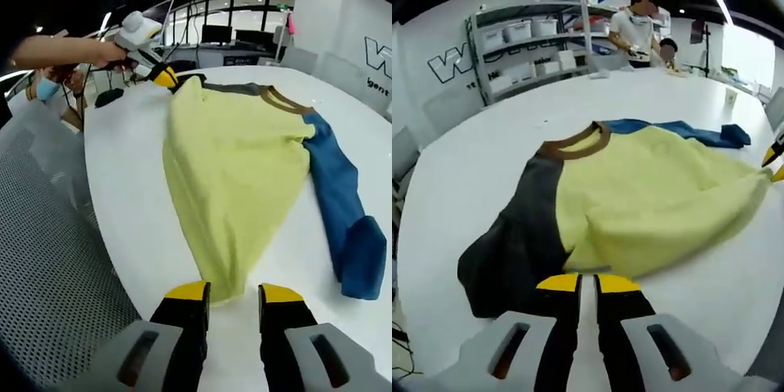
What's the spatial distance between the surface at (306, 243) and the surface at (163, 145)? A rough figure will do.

22 centimetres

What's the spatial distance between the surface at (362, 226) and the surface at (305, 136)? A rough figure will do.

15 centimetres

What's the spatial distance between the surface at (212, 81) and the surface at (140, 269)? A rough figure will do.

52 centimetres

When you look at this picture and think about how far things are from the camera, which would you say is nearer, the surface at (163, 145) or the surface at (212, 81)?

the surface at (163, 145)

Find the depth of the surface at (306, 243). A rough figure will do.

13 centimetres

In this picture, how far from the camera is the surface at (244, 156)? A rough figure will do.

20 centimetres

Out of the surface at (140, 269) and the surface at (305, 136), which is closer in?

the surface at (140, 269)

